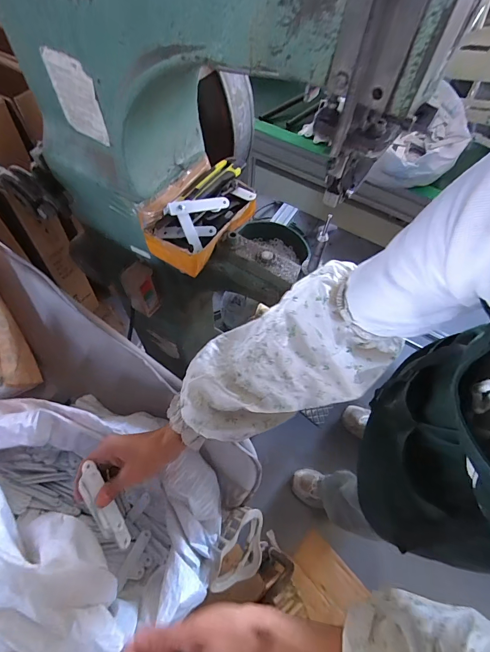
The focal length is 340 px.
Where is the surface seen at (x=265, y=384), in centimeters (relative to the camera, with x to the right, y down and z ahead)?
(2.4, 7.0, 40.5)

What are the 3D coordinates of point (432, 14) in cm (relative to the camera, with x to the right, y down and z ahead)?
(11.8, -19.5, 21.0)

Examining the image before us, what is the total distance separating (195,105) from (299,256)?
0.32 m

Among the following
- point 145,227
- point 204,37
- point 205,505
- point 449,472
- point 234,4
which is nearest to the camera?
point 234,4

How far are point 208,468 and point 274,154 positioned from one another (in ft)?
2.68

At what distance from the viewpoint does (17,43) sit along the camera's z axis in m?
0.42

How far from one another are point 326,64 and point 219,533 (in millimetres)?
551

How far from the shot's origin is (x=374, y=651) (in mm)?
303

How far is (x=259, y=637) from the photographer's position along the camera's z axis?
0.31 m

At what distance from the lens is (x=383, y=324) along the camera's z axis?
0.982 feet

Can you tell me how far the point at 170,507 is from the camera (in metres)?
0.48

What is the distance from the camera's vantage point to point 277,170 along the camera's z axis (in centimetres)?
98.9

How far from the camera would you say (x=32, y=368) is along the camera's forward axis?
602mm

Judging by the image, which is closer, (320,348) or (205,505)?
(320,348)

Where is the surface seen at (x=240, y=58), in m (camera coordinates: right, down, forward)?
(-0.004, -0.233, 0.293)

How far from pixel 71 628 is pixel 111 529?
10.0 cm

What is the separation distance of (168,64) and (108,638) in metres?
0.58

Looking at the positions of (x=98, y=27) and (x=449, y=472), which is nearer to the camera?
(x=98, y=27)

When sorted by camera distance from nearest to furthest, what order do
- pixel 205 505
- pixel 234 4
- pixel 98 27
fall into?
pixel 234 4 → pixel 98 27 → pixel 205 505

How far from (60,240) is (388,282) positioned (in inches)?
45.67

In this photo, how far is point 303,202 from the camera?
1.08m

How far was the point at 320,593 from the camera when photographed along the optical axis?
39.32 inches

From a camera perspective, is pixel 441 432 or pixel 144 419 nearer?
pixel 441 432
